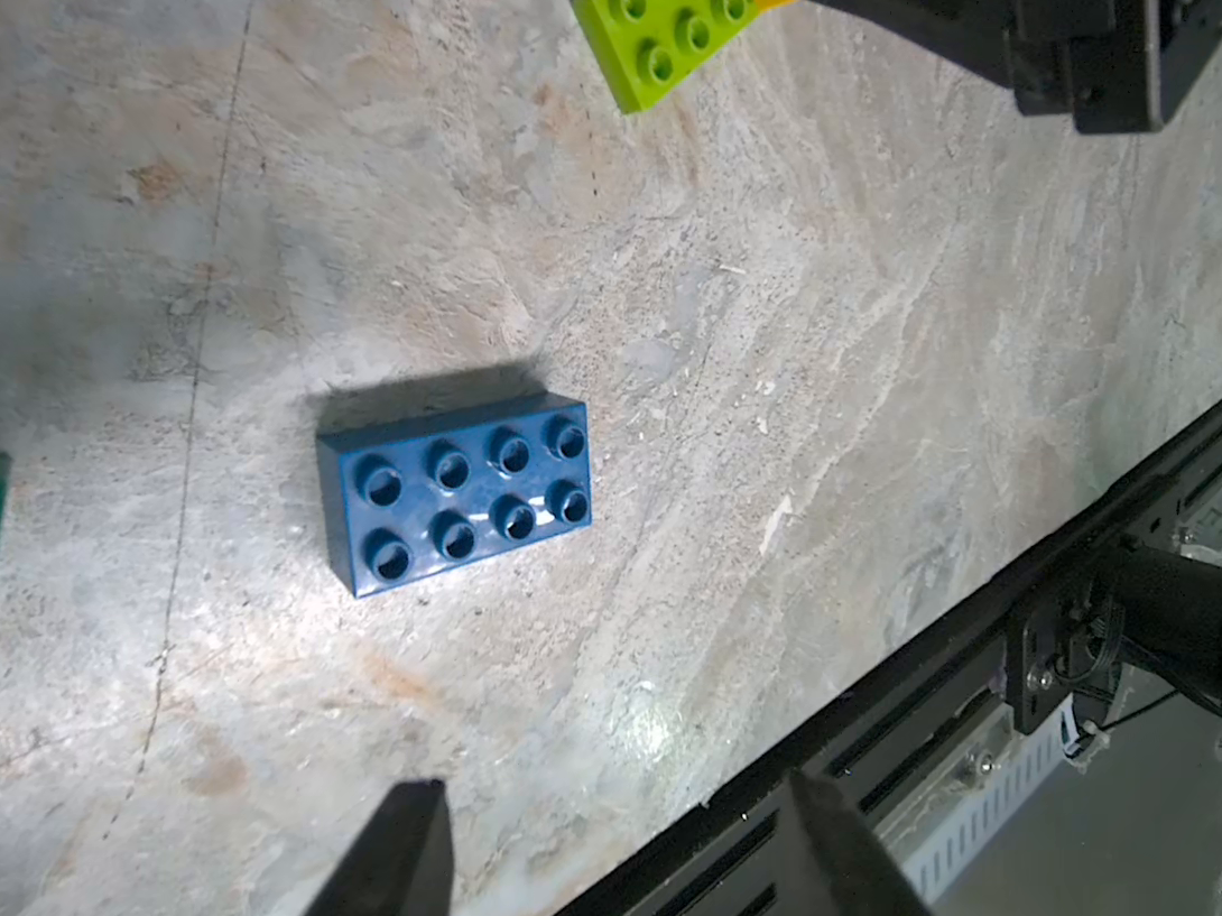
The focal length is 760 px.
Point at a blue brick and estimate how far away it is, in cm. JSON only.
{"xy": [447, 489], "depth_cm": 16.9}
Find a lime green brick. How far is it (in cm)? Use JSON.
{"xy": [672, 2], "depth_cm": 20.2}
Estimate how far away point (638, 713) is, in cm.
24.3
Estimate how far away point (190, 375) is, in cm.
15.7
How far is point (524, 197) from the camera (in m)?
0.196
